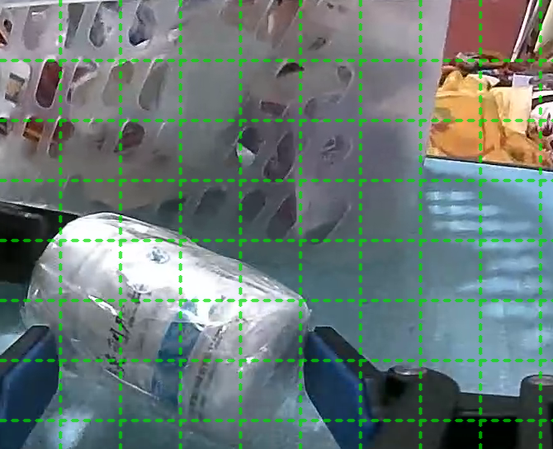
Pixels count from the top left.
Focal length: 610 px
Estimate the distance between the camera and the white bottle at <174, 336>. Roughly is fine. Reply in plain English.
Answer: Measured from the camera, the white bottle at <174, 336> is 5 inches away.
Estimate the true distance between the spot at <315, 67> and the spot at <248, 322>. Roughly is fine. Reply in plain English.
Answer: Taking depth into account, the spot at <315, 67> and the spot at <248, 322> are 5 inches apart.
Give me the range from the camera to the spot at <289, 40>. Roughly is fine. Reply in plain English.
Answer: Along the camera's viewing axis, the spot at <289, 40> is 8 inches out.
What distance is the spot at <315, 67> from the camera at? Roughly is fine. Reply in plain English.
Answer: The spot at <315, 67> sits 8 inches from the camera.
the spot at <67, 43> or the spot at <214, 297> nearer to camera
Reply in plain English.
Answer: Of the spot at <67, 43> and the spot at <214, 297>, the lower depth value goes to the spot at <214, 297>.
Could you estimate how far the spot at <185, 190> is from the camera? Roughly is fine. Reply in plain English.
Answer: The range from the camera to the spot at <185, 190> is 10 inches.
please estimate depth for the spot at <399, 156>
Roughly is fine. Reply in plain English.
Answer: The depth of the spot at <399, 156> is 9 inches.
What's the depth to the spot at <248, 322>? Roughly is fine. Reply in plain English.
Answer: Along the camera's viewing axis, the spot at <248, 322> is 5 inches out.
